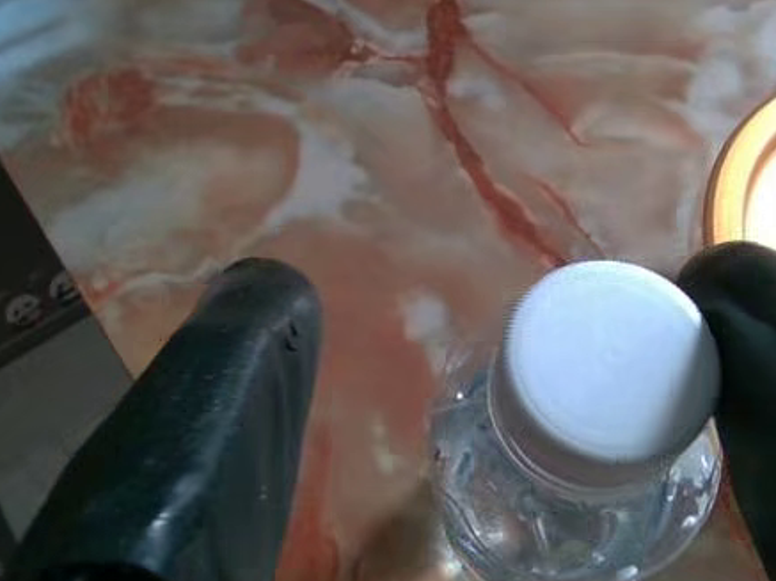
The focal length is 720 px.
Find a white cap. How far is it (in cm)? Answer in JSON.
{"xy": [606, 388], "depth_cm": 8.8}
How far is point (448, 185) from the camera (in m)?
0.26
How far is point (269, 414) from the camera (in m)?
0.07
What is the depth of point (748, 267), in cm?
9.3
